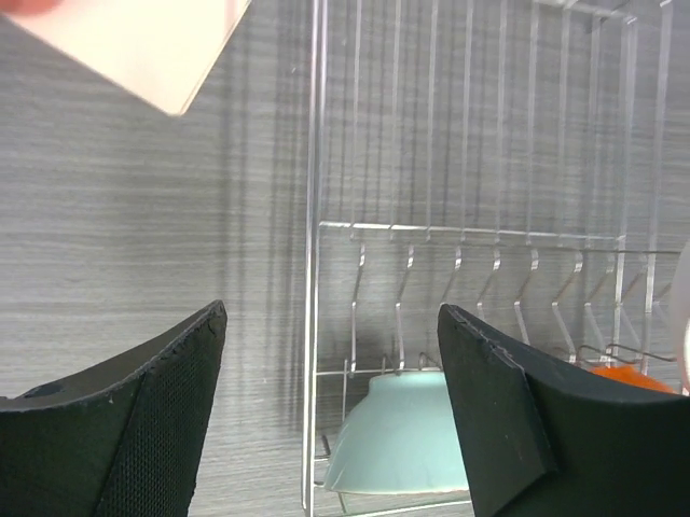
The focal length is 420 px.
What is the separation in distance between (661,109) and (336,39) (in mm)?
327

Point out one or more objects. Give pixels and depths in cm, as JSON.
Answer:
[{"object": "grey table", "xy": [130, 215], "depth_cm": 28.8}]

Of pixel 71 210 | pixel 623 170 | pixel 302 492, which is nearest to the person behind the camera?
pixel 71 210

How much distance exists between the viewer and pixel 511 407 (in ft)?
0.292

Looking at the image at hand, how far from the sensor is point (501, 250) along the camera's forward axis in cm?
36.6

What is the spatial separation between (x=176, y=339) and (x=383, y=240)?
0.802ft

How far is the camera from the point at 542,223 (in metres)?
0.376

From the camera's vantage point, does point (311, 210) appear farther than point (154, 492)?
Yes

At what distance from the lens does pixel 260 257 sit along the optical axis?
31.2 centimetres

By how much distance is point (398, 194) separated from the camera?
1.111ft

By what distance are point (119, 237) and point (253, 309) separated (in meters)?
0.104

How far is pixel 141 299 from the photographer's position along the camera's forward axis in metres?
0.292

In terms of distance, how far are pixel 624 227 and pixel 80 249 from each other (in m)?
0.461

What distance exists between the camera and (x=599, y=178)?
0.391 meters

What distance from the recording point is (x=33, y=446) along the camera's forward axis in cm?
5.3

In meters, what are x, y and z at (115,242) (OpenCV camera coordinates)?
(-0.157, -0.012, 0.286)

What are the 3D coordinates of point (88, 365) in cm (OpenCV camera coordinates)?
(-17.5, 7.1, 28.4)
